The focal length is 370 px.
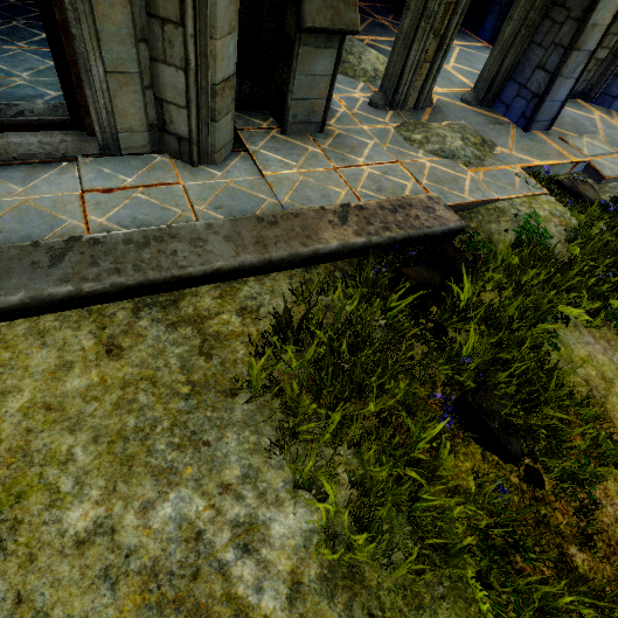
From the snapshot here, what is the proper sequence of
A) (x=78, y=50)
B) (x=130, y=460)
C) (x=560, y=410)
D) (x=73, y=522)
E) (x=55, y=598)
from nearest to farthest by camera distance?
(x=55, y=598) → (x=73, y=522) → (x=130, y=460) → (x=560, y=410) → (x=78, y=50)

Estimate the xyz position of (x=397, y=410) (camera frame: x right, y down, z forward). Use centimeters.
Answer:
(67, 79, 287)

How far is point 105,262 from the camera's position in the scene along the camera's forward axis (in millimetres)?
3369

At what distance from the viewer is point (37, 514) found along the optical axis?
2.05m

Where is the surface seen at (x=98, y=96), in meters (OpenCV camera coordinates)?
(-2.30, -2.30, 4.10)

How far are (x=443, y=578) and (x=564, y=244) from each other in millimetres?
5082

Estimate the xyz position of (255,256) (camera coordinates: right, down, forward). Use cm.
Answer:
(-56, -52, 382)

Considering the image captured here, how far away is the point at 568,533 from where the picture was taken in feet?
9.27

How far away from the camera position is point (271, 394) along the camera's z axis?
2.75 m

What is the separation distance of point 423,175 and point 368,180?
0.93 m

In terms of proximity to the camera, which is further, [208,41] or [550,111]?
[550,111]

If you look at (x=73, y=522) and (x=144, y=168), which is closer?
(x=73, y=522)

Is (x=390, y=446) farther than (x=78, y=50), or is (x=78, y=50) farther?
(x=78, y=50)

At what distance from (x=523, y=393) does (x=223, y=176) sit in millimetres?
4133

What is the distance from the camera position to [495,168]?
6.32 meters

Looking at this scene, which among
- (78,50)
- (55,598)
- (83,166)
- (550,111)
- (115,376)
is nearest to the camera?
(55,598)

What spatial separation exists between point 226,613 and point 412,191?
516 centimetres

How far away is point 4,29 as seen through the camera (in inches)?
245

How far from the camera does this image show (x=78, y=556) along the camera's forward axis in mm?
1920

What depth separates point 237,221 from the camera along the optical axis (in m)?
4.11

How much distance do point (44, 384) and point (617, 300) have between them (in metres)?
6.32

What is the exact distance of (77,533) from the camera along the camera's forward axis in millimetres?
2004

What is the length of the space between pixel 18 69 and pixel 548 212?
8.10 metres
